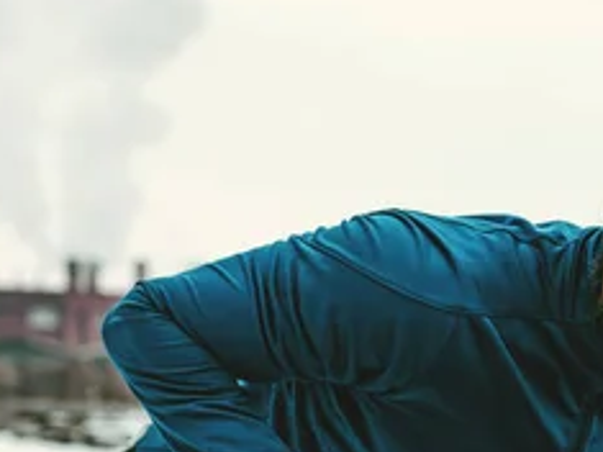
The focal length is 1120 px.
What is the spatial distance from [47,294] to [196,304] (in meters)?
38.7

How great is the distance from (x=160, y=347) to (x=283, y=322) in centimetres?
19

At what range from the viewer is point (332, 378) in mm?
1817

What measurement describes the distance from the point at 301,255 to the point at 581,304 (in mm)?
442

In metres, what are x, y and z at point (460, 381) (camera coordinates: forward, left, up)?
(1.73, -0.25, -0.24)

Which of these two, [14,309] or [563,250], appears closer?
[563,250]

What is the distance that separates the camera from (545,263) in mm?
1780

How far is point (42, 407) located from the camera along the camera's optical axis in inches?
799

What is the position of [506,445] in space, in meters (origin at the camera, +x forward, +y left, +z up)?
(1.78, -0.33, -0.36)

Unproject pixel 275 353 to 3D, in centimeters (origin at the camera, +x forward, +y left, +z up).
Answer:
(178, 4, -20)

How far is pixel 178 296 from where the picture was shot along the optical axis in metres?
1.79

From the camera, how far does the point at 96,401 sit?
20602mm

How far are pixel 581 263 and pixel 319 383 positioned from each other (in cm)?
49

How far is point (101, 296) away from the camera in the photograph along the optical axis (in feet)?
131

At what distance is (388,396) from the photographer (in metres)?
1.81

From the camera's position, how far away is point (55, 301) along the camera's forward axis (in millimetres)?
39396

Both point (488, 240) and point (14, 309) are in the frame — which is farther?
point (14, 309)

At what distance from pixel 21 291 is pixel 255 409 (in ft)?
128

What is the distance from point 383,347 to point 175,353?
32cm

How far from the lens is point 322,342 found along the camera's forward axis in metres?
1.74
